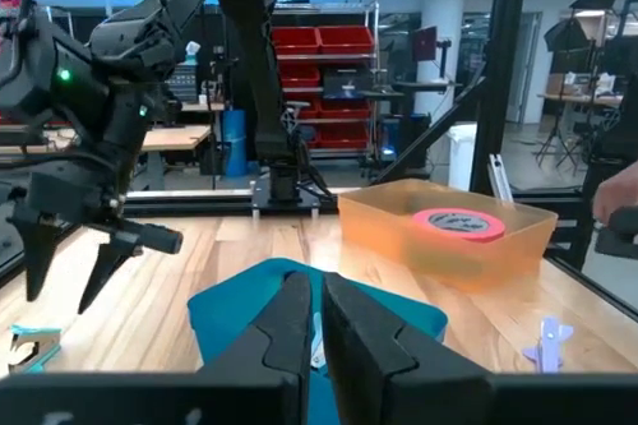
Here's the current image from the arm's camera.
- how far is the hand from the stapler located at <37, 341> at the finger tips
a) 69.1 centimetres b) 36.8 centimetres c) 129.9 centimetres d) 244.3 centimetres
- b
- how much left or right till im lined up with the teal bin located at <227, 305>
a) 5.9 centimetres right b) 5.9 centimetres left
- b
- From the wrist camera's point of view, how high or low is the teal bin located at <227, 305> relative to the gripper's aim?
a) 14.4 centimetres down b) 14.4 centimetres up
- a
- How far forward, along the gripper's axis, is the teal bin located at <227, 305> from the tips of the jaws?
a) 23.1 centimetres b) 14.1 centimetres
- a
